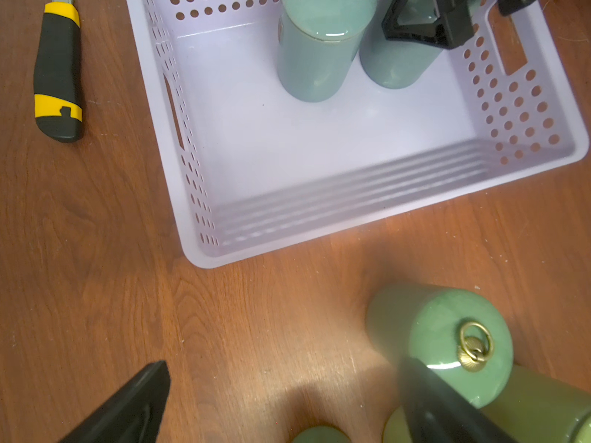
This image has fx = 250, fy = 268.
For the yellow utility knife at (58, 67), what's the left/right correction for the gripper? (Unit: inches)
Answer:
From here, 9.0 inches left.
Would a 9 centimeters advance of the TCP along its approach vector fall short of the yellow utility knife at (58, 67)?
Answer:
yep
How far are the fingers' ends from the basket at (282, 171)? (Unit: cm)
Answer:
It's 20.3 centimeters.
